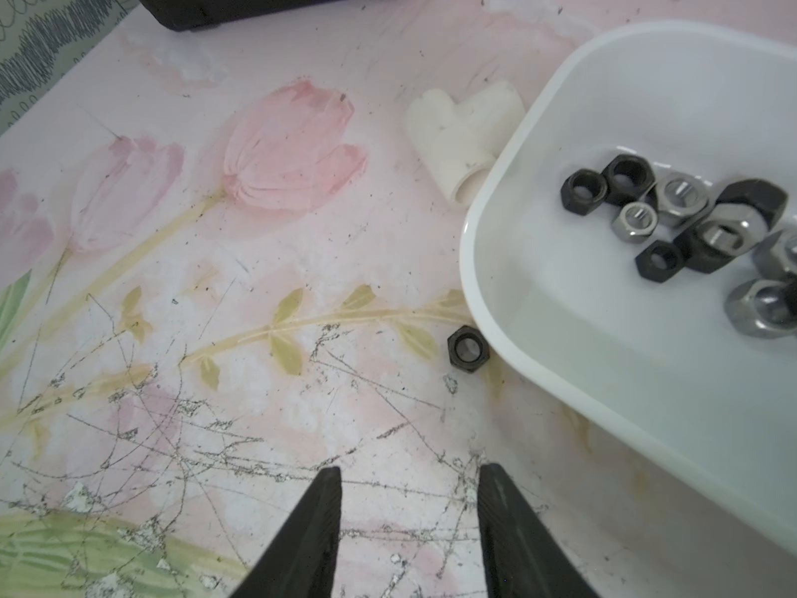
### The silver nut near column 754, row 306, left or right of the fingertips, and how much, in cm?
17.1 cm to the right

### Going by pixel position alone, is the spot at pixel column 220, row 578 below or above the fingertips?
Below

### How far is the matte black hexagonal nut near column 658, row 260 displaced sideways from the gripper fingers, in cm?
13.5 cm to the right

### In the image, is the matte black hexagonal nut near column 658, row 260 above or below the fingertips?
Above

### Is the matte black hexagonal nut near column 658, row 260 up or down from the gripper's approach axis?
Up

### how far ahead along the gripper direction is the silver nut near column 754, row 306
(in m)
About 0.084 m

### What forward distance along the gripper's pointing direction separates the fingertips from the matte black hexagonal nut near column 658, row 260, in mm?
About 108 mm

